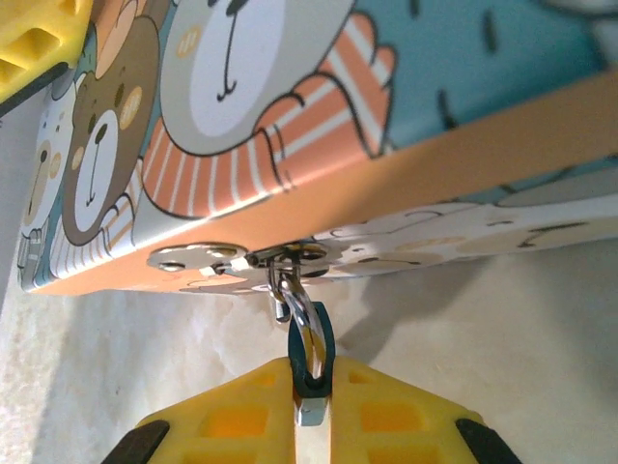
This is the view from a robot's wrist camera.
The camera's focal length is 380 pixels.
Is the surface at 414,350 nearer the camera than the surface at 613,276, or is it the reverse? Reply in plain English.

Between the surface at 414,350 and the surface at 613,276, the one closer to the camera is the surface at 613,276.

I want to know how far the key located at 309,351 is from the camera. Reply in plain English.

The distance between the camera and the key located at 309,351 comes out to 87 millimetres.

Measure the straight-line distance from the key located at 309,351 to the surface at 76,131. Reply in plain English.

In the real scene, the key located at 309,351 and the surface at 76,131 are separated by 76 millimetres, point to point.

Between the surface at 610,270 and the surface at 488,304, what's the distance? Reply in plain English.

The straight-line distance between the surface at 610,270 and the surface at 488,304 is 25 millimetres.

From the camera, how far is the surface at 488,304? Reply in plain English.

The surface at 488,304 has a depth from the camera of 91 millimetres.

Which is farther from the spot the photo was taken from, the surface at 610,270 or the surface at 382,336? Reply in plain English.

Comparing the surface at 382,336 and the surface at 610,270, the more distant object is the surface at 382,336.

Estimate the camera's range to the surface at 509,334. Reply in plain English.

The picture puts the surface at 509,334 at a depth of 87 millimetres.

